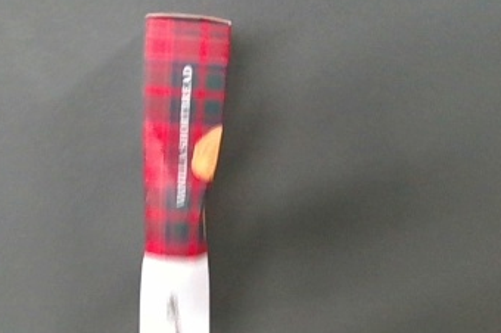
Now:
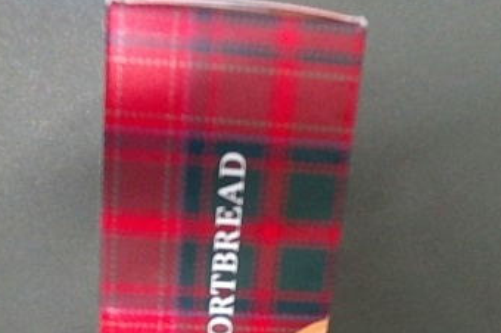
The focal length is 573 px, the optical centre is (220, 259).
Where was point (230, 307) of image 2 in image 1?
[187, 121]
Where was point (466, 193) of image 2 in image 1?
[319, 95]
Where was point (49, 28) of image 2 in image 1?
[103, 8]
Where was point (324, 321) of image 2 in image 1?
[222, 128]
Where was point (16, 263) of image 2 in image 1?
[85, 131]
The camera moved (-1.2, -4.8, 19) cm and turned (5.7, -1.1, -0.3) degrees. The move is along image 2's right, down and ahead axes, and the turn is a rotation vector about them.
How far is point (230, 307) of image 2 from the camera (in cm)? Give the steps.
Same point in image 1: (187, 121)
Lens distortion: small
With the camera's turn undone = (187, 121) rotated by (-5.7, 1.1, 0.3) degrees = (199, 180)
Disparity in y = 180 - 307 = -127 px
Pixels from centre = 180 - 259 = -79 px
Depth = (focal length * move down - pixels from centre * move ahead) / disparity = (573 * (-4.8) - (-79) * 19) / (-127) = (-2750.4 - (-1501)) / (-127) = -1249.4 / (-127) = 9.8 cm
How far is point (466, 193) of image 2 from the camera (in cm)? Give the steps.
Same point in image 1: (319, 95)
Lens distortion: small
With the camera's turn undone = (319, 95) rotated by (-5.7, 1.1, 0.3) degrees = (329, 155)
Disparity in x = 329 - 466 = -137 px
Pixels from centre = 329 - 220 = 109 px
Depth = (focal length * move right - pixels from centre * move ahead) / disparity = (573 * (-1.2) - 109 * 19) / (-137) = (-687.6 - 2071) / (-137) = -2758.6 / (-137) = 20.1 cm
